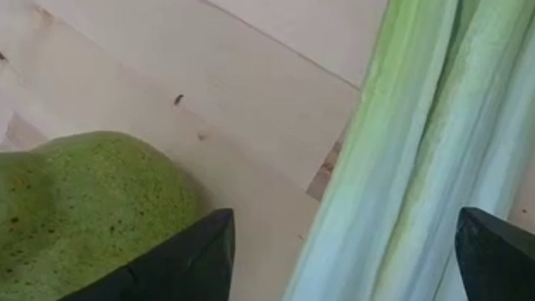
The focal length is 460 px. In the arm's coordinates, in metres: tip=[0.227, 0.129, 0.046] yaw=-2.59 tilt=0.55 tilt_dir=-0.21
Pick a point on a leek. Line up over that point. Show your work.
Leek: pixel (441, 162)
Going straight down, the gripper lands at: (370, 214)
Offset right in the picture ≈ 0.018 m
Offset up in the picture ≈ 0.015 m
Picture right, in the arm's axes = (cos(yaw), sin(yaw)) = (cos(-2.59), sin(-2.59)) = (-0.852, -0.524)
Picture up, in the arm's axes = (-sin(yaw), cos(yaw)) = (0.524, -0.852)
Move = offset right × picture right + offset up × picture up = 0.018 × (-0.852, -0.524) + 0.015 × (0.524, -0.852) = (-0.007, -0.022) m
Target = tip + move = (0.227, 0.129) + (-0.007, -0.022) = (0.220, 0.107) m
Length of the move = √((-0.007)² + (-0.022)²) = 0.023 m
Lined up to begin with (within 0.02 m)? 0.023 ≥ 0.02, so no
